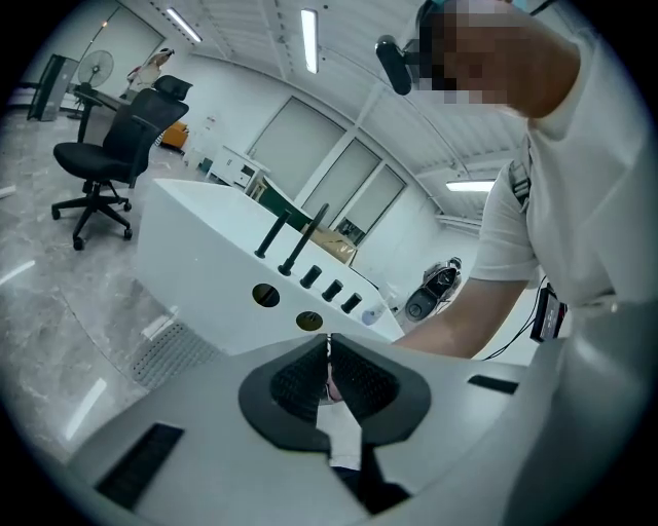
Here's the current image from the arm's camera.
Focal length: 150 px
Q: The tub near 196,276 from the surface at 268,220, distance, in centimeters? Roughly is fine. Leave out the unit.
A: 56
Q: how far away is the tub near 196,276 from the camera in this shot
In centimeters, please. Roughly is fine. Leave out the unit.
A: 51
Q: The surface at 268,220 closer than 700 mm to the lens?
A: Nope.
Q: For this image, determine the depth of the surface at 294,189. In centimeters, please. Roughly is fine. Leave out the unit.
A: 320
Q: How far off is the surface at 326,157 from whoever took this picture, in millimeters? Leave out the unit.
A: 2974
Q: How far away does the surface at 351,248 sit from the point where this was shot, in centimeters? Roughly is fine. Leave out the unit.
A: 222
